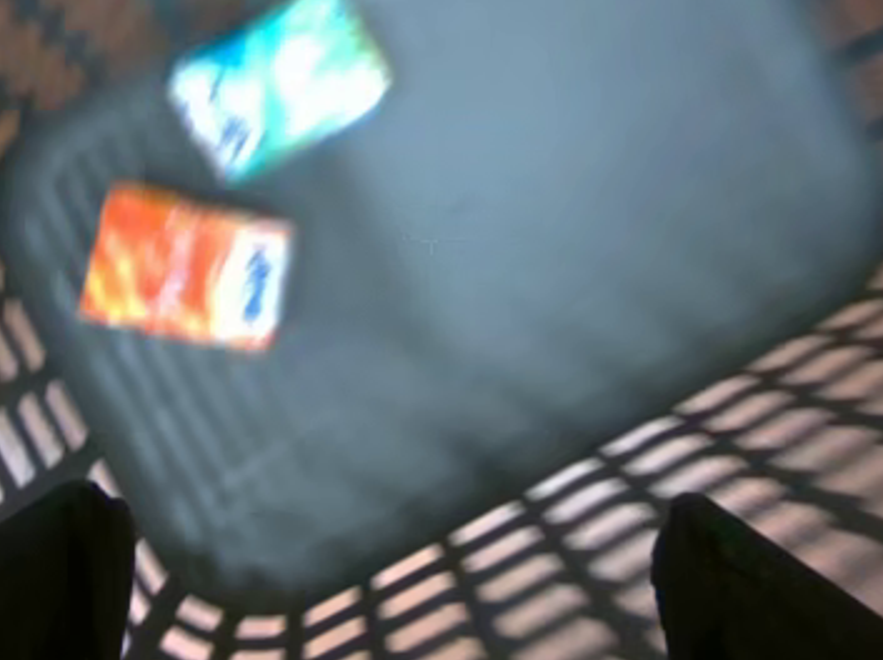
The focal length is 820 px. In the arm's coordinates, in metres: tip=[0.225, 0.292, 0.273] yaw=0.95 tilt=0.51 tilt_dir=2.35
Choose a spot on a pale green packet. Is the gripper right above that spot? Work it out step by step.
Pale green packet: at (281, 81)
Going straight down, the gripper lands at: (328, 346)
Error right in the picture ≈ -0.020 m
Error up in the picture ≈ 0.107 m
Picture right, in the arm's axes = (cos(yaw), sin(yaw)) = (cos(0.95), sin(0.95)) = (0.582, 0.813)
Picture up, in the arm's axes = (-sin(yaw), cos(yaw)) = (-0.813, 0.582)
Move = error right * picture right + error up * picture up = -0.020 * (0.582, 0.813) + 0.107 * (-0.813, 0.582) = (-0.099, 0.046) m
Target = tip + move = (0.225, 0.292) + (-0.099, 0.046) = (0.126, 0.338) m
Length of the move = sqrt((-0.099)^2 + 0.046^2) = 0.109 m
Lined up (within 0.02 m)? 0.109 >= 0.02, so no
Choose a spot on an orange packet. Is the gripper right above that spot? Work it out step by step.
Orange packet: at (188, 261)
Going straight down, the gripper lands at: (328, 346)
Error right in the picture ≈ -0.056 m
Error up in the picture ≈ 0.035 m
Picture right, in the arm's axes = (cos(yaw), sin(yaw)) = (cos(0.95), sin(0.95)) = (0.582, 0.813)
Picture up, in the arm's axes = (-sin(yaw), cos(yaw)) = (-0.813, 0.582)
Move = error right * picture right + error up * picture up = -0.056 * (0.582, 0.813) + 0.035 * (-0.813, 0.582) = (-0.061, -0.025) m
Target = tip + move = (0.225, 0.292) + (-0.061, -0.025) = (0.164, 0.267) m
Length of the move = sqrt((-0.061)^2 + (-0.025)^2) = 0.066 m
Lined up (within 0.02 m)? 0.066 >= 0.02, so no
